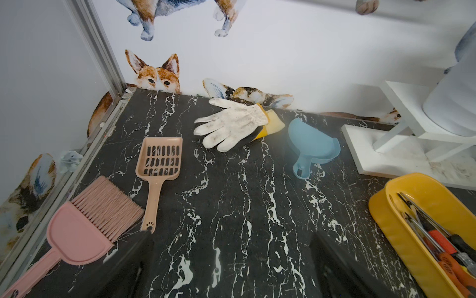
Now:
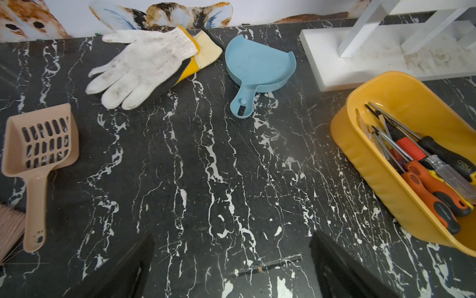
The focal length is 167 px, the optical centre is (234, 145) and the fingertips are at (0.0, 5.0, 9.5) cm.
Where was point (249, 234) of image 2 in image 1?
[300, 276]
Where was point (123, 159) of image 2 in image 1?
[208, 185]
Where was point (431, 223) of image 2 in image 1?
out of view
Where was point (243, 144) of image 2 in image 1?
[297, 199]
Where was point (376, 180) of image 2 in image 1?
[412, 260]
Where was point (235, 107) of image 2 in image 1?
[295, 169]
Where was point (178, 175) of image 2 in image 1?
[246, 209]
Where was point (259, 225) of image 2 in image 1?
[308, 271]
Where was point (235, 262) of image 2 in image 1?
[287, 297]
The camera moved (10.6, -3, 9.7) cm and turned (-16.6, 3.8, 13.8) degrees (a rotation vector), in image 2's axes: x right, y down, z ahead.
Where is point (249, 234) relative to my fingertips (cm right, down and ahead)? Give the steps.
In image 1: (300, 276)
Lens distortion: small
Corrected for the turn = (300, 276) rotated by (16.6, -3.8, -13.8) degrees = (298, 195)
Parallax in x = 298 - 249 = 49 px
Pixels from centre = 298 - 234 = 64 px
Depth = (focal length * move right - pixels from centre * move ahead) / parallax = (167 * 10.6 - 64 * 9.7) / 49 = (1770.2 - 620.8) / 49 = 1149.4 / 49 = 23.5 cm
Right of the camera ≈ 2.2 cm
Down from the camera ≈ 11.7 cm
From the fingertips = (right, down, depth) - fingertips = (2.2, 11.7, 23.5) - (0.0, 5.0, 9.5) = (2.2, 6.7, 14.0) cm
Between the fingers? no
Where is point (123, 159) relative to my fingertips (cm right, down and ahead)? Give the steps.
In image 1: (208, 185)
Lens distortion: small
Corrected for the turn = (208, 185) rotated by (16.6, -3.8, -13.8) degrees = (202, 143)
Parallax in x = 202 - 123 = 79 px
Pixels from centre = 202 - 234 = -32 px
Depth = (focal length * move right - pixels from centre * move ahead) / parallax = (167 * 10.6 - (-32) * 9.7) / 79 = (1770.2 - (-310.4)) / 79 = 2080.6 / 79 = 26.3 cm
Right of the camera ≈ -17.5 cm
Down from the camera ≈ 2.0 cm
From the fingertips = (right, down, depth) - fingertips = (-17.5, 2.0, 26.3) - (0.0, 5.0, 9.5) = (-17.5, -3.0, 16.8) cm
Between the fingers? no
